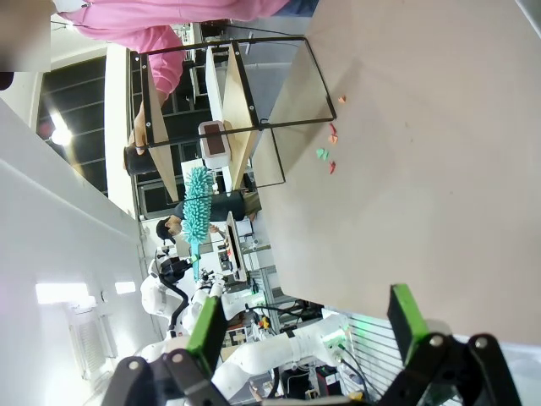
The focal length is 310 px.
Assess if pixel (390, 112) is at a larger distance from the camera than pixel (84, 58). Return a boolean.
false
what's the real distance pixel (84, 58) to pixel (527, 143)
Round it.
22 feet
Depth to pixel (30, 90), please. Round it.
12 feet
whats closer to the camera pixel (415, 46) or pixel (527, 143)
pixel (527, 143)
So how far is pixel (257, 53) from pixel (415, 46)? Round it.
12 feet
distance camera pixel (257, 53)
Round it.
11 feet
